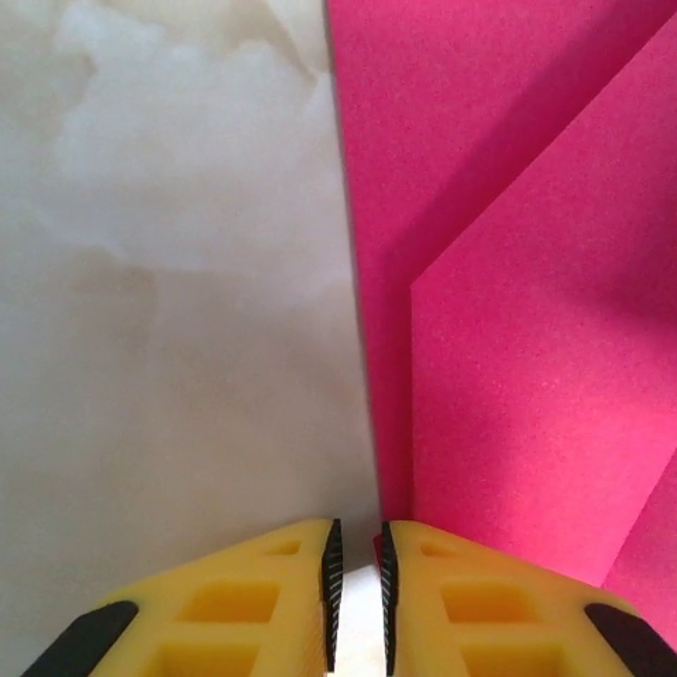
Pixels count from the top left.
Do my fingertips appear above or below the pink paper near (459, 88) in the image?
below
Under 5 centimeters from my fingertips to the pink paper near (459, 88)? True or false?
false
